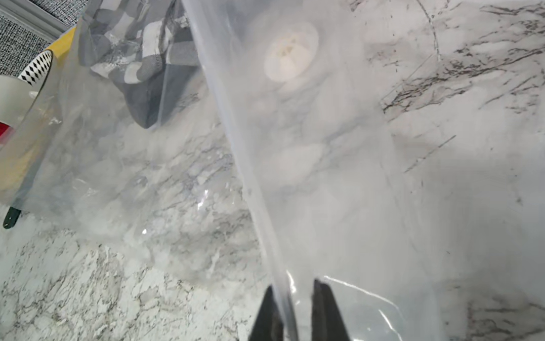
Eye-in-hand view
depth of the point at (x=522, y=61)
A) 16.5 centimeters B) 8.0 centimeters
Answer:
A
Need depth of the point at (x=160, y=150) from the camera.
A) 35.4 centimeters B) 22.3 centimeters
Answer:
A
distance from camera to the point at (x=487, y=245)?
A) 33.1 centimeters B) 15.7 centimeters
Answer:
B
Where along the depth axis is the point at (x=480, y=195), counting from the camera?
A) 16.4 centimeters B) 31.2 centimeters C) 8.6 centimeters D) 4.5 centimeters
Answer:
A
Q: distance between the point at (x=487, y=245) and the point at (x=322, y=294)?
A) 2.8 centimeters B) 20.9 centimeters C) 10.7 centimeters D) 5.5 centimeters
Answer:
C
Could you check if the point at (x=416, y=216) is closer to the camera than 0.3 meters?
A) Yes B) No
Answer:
A
